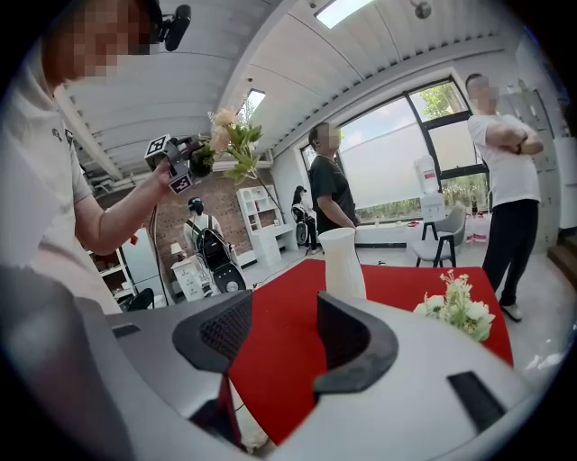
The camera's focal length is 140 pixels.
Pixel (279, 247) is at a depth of 409 centimetres.
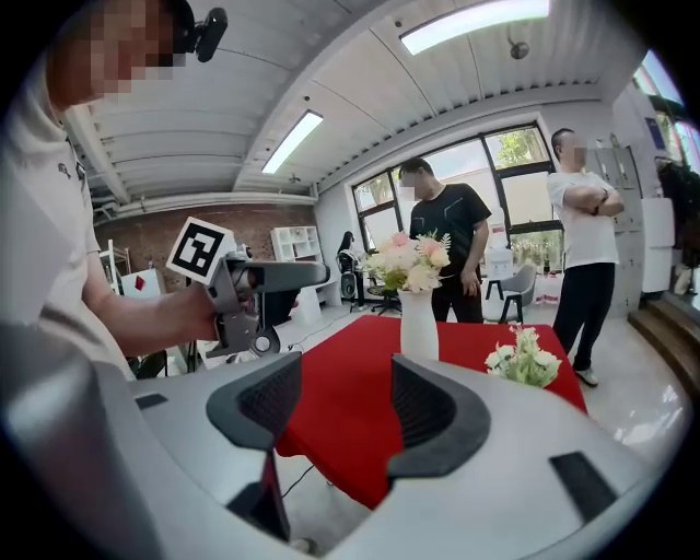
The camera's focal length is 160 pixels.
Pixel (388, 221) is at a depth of 316 centimetres.
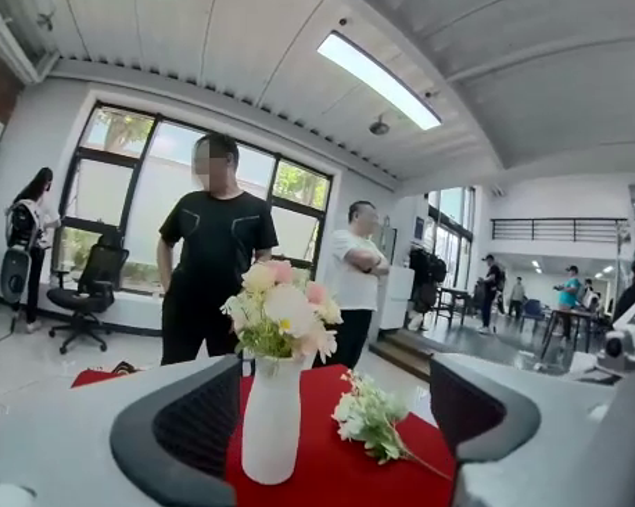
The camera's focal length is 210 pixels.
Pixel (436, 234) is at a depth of 428 centimetres.
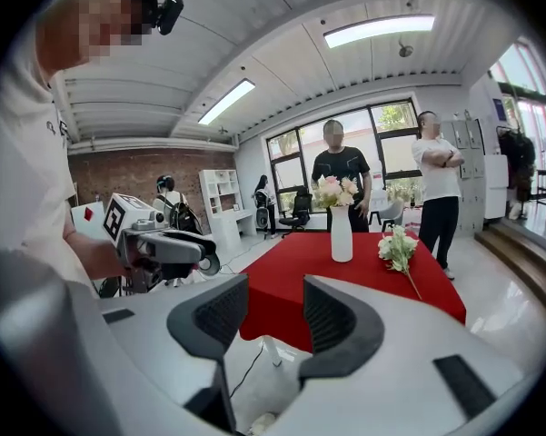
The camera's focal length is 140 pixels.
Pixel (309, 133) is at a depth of 291 centimetres.
